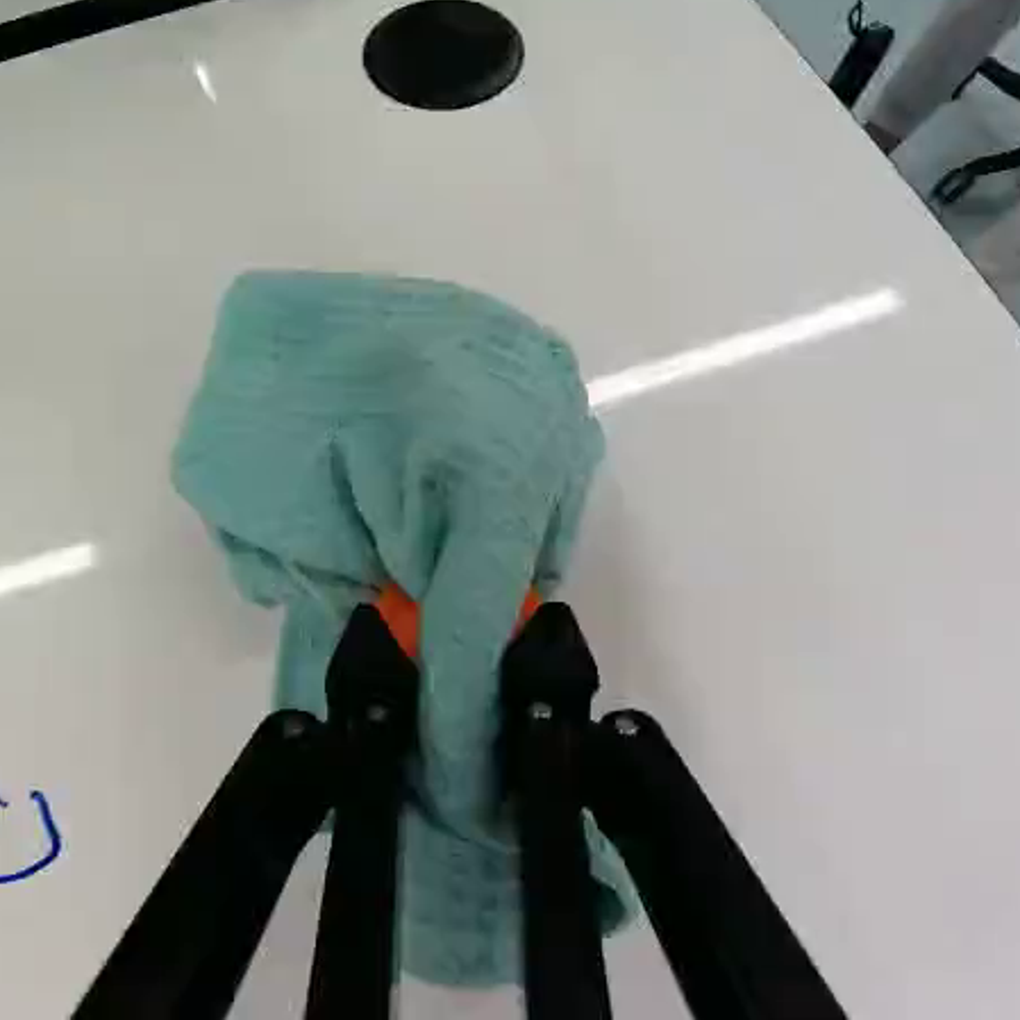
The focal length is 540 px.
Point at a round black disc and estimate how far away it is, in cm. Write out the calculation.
Pixel: (446, 55)
Edges: (362, 54), (523, 54)
Span in the image = 523 - 362 = 161 px
Real span: about 9.1 cm
Distance = focal length * real span / span in the image = 540 * 9.1 / 161 = 30.5 cm
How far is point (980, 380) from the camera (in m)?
0.240
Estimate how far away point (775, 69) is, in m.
0.298
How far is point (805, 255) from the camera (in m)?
0.261
